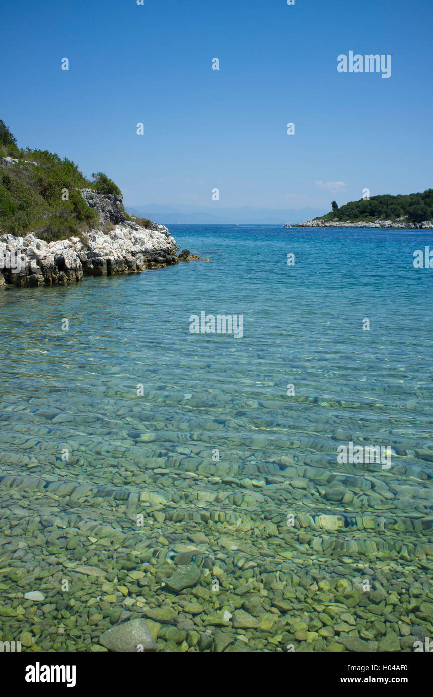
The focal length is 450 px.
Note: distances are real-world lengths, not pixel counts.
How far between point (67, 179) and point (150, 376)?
3166 cm

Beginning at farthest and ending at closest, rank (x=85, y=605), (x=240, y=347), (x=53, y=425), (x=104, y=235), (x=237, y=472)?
1. (x=104, y=235)
2. (x=240, y=347)
3. (x=53, y=425)
4. (x=237, y=472)
5. (x=85, y=605)

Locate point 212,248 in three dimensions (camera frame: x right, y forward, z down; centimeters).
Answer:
(-53, 6862, -1518)

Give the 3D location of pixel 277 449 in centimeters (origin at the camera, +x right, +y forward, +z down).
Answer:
(93, 696, 155)

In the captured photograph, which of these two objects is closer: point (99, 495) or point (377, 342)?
point (99, 495)

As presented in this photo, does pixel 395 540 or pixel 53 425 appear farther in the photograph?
pixel 53 425

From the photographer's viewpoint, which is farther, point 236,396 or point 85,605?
point 236,396

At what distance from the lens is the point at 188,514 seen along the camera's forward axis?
18.0ft

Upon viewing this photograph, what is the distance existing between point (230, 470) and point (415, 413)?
13.1 ft

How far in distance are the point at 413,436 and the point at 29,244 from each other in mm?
24644

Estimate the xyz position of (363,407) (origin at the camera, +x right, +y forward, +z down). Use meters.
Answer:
(2.78, 8.59, 1.12)

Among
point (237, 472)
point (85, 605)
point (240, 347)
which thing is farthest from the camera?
point (240, 347)

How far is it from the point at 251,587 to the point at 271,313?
1486 centimetres

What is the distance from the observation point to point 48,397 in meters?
9.00

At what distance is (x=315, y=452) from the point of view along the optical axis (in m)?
6.88

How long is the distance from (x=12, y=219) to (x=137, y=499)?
26.1m

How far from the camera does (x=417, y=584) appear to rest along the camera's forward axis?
4414 millimetres

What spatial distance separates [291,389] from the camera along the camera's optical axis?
943 centimetres

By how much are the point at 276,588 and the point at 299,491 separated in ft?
5.64

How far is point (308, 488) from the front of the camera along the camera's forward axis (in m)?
6.02

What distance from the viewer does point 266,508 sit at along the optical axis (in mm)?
5602

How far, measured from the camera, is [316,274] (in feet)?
115

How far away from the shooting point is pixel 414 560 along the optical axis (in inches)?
186
